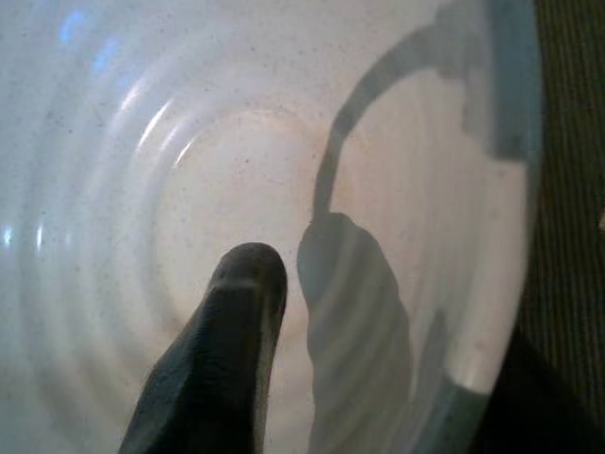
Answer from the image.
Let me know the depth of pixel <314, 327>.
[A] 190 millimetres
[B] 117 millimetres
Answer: [B]
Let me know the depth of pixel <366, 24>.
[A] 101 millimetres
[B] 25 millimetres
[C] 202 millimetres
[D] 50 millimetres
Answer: [A]
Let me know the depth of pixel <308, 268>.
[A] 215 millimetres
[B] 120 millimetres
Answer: [B]
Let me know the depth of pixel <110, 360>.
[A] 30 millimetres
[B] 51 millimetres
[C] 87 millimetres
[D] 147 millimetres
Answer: [D]
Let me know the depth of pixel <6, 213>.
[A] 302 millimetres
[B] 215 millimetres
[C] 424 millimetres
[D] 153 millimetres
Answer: [D]
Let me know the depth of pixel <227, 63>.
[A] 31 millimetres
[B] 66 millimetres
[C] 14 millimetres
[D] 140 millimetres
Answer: [D]
